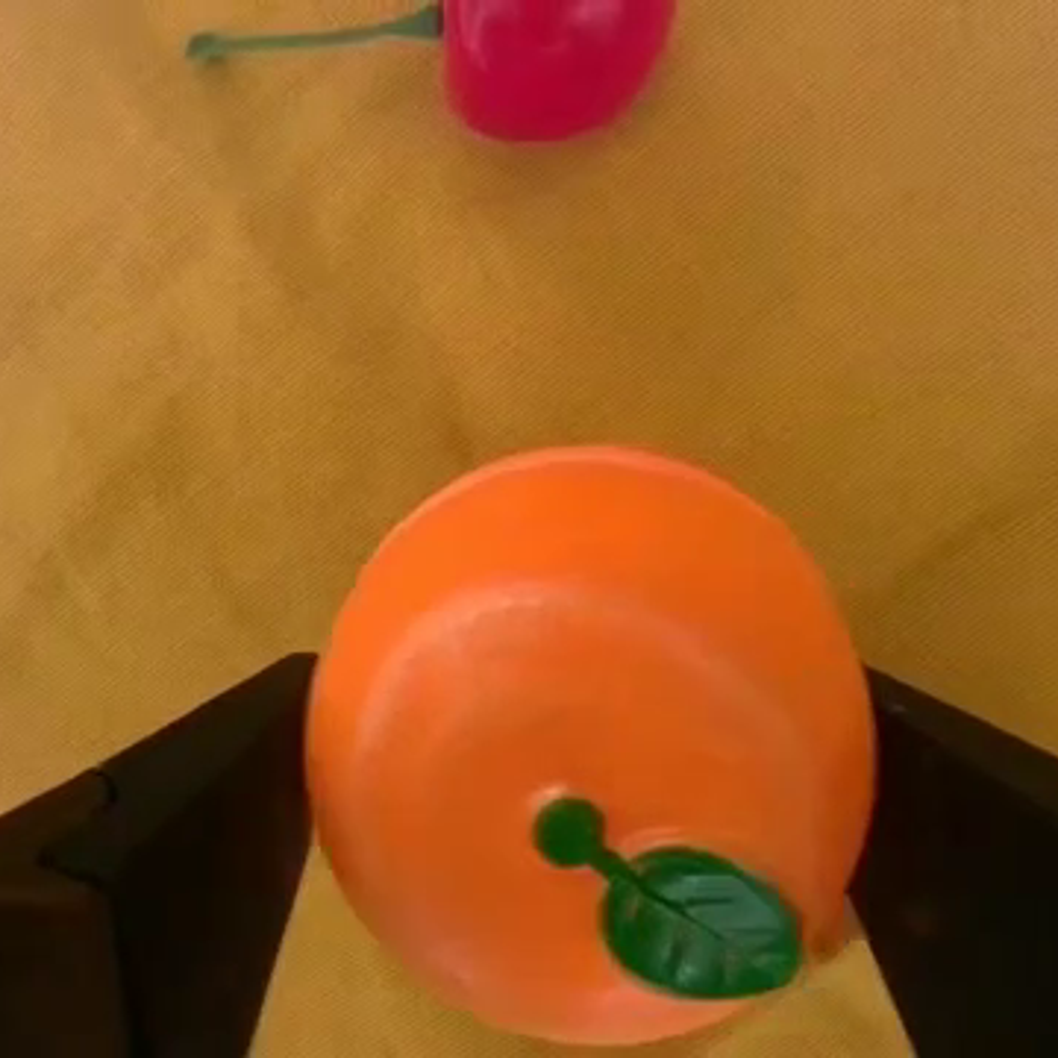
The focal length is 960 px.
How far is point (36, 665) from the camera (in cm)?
12.1
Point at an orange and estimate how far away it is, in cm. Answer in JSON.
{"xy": [586, 650], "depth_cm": 7.5}
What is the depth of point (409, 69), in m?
0.111
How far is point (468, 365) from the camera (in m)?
0.114
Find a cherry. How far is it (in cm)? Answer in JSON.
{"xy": [548, 57], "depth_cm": 9.5}
